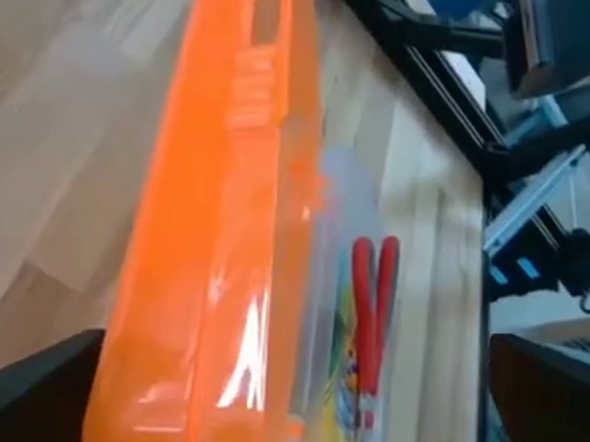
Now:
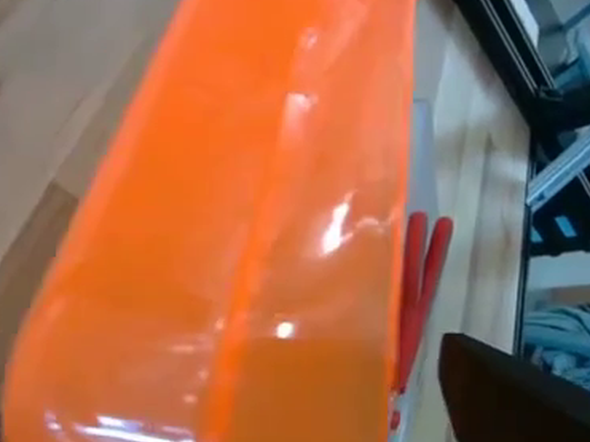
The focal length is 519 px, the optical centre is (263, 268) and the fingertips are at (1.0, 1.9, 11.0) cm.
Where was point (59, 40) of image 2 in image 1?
[30, 139]
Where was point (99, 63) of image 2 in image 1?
[66, 155]
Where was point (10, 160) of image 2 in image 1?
out of view
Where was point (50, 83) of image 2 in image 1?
[22, 176]
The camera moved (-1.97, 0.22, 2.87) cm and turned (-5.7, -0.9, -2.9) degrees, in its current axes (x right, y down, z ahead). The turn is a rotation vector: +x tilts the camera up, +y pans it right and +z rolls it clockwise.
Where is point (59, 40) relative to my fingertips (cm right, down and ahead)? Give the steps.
Match in image 1: (30, 139)
Lens distortion: small
Without the rotation = (30, 139) rotated by (5.7, 0.9, 2.9) degrees = (41, 72)
Shift in y = 72 - 40 = 32 px
Pixels from centre = 72 - 268 = -196 px
Depth = (focal length × move down - pixels from centre × move ahead) / shift = (519 × 0.22 - (-196) × 2.87) / 32 = (114.18 - (-562.52)) / 32 = 676.7 / 32 = 21.1 cm
Right of the camera = (x - centre x) × depth / focal length = (59 - 263) × 21.1 / 519 = -8.3 cm
Down from the camera = (y - centre y) × depth / focal length = (40 - 268) × 21.1 / 519 = -9.3 cm
From the fingertips = (right, down, depth) - fingertips = (-8.3, -9.3, 21.1) - (1.0, 1.9, 11.0) = (-9.3, -11.2, 10.1) cm
Between the fingers? no
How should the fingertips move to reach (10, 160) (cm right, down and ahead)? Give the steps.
Match in image 1: out of view, so can't triangulate
Depth ≈ 18.7 cm
Right of the camera = (x - centre x) × depth / focal length = (10 - 263) × 18.7 / 519 = -9.1 cm
Down from the camera = (y - centre y) × depth / focal length = (160 - 268) × 18.7 / 519 = -3.9 cm
From the fingertips = (right, down, depth) - fingertips = (-9.1, -3.9, 18.7) - (1.0, 1.9, 11.0) = (-10.1, -5.8, 7.7) cm
Between the fingers? no
